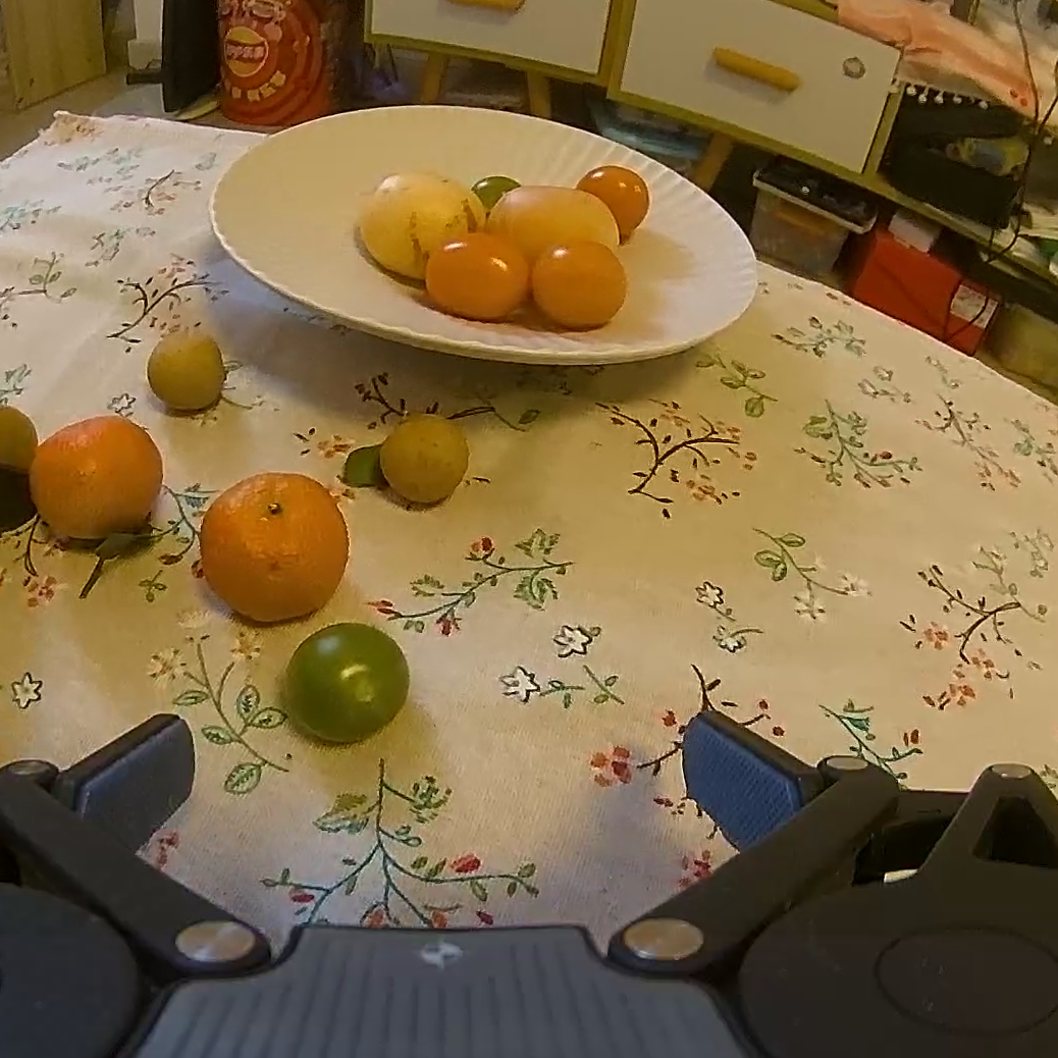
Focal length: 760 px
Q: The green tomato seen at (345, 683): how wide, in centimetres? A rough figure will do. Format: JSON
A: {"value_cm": 3}
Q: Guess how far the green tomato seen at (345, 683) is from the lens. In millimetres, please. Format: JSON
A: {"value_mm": 163}
